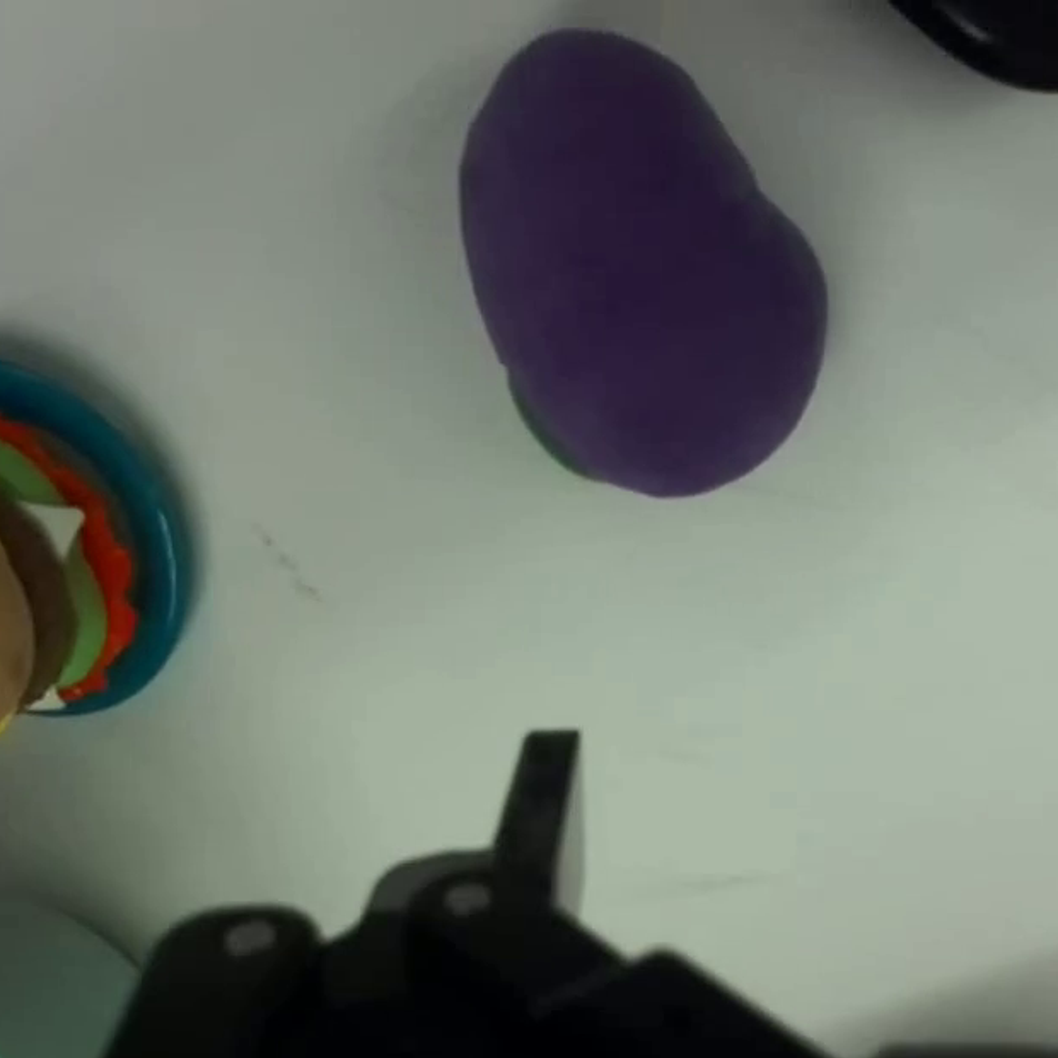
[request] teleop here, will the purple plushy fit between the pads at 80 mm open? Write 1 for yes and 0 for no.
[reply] 1
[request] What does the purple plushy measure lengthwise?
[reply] 85 mm
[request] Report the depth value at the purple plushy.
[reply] 222 mm
